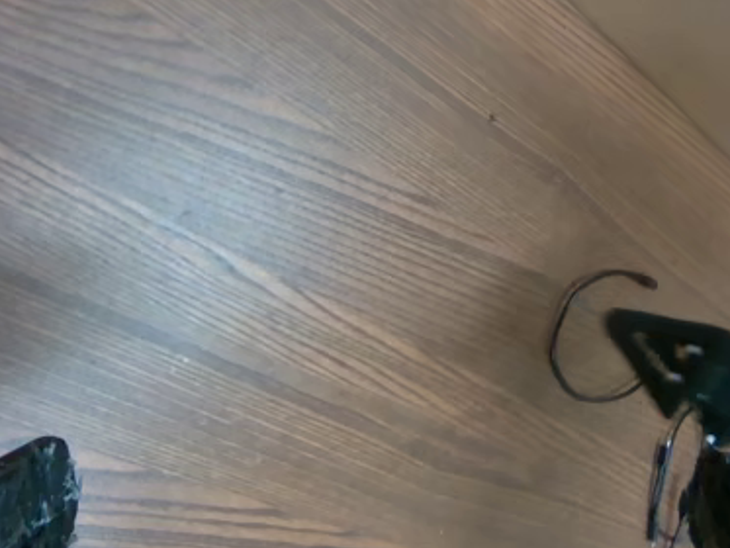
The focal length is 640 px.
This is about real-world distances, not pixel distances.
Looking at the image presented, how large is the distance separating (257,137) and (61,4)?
152 millimetres

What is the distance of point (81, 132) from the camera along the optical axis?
42.4 centimetres

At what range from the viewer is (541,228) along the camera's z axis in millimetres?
616

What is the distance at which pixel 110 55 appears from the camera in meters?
0.430

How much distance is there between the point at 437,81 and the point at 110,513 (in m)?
0.423

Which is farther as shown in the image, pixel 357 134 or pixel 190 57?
pixel 357 134

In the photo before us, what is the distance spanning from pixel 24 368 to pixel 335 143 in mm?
272

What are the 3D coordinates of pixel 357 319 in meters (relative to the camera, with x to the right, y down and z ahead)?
(-0.006, 0.038, 0.528)

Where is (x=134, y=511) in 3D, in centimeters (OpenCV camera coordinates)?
(-16.1, 16.6, 45.6)

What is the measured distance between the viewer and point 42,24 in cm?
41.0

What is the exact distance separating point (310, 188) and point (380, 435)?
216mm

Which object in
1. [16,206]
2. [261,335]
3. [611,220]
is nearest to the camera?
[16,206]

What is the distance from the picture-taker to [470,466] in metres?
0.592

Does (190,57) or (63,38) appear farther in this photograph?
(190,57)

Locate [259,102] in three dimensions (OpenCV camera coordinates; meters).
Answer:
(-0.079, -0.129, 0.479)

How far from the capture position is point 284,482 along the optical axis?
19.96 inches

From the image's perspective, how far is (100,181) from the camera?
0.432 m

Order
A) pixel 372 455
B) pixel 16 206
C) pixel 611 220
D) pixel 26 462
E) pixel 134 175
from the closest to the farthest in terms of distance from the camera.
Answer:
pixel 26 462
pixel 16 206
pixel 134 175
pixel 372 455
pixel 611 220

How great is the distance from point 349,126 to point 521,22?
21.5cm

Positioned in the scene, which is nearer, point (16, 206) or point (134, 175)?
point (16, 206)

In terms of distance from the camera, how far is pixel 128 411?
0.450 m

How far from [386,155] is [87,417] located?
11.75 inches

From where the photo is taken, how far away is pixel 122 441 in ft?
1.474
